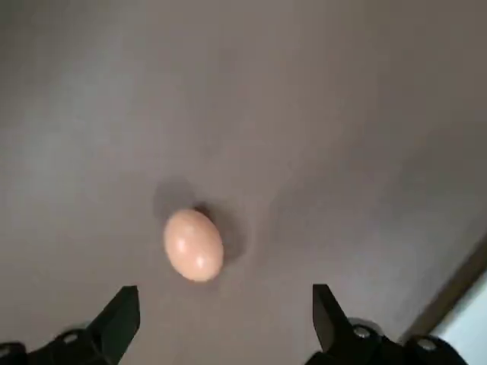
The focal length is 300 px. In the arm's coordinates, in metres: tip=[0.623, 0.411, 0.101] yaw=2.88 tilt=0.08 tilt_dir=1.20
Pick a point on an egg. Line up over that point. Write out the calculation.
Egg: pixel (193, 245)
Where the gripper would land: (235, 225)
Offset right in the picture ≈ -0.030 m
Offset up in the picture ≈ -0.003 m
Picture right, in the arm's axes = (cos(yaw), sin(yaw)) = (cos(2.88), sin(2.88)) = (-0.966, 0.259)
Picture up, in the arm's axes = (-sin(yaw), cos(yaw)) = (-0.259, -0.966)
Move = offset right × picture right + offset up × picture up = -0.030 × (-0.966, 0.259) + (-0.003) × (-0.259, -0.966) = (0.030, -0.005) m
Goal = tip + move = (0.623, 0.411) + (0.030, -0.005) = (0.653, 0.406) m
Length of the move = √(0.030² + (-0.005)²) = 0.030 m
Lined up before the move (within 0.02 m)? 0.030 ≥ 0.02, so no
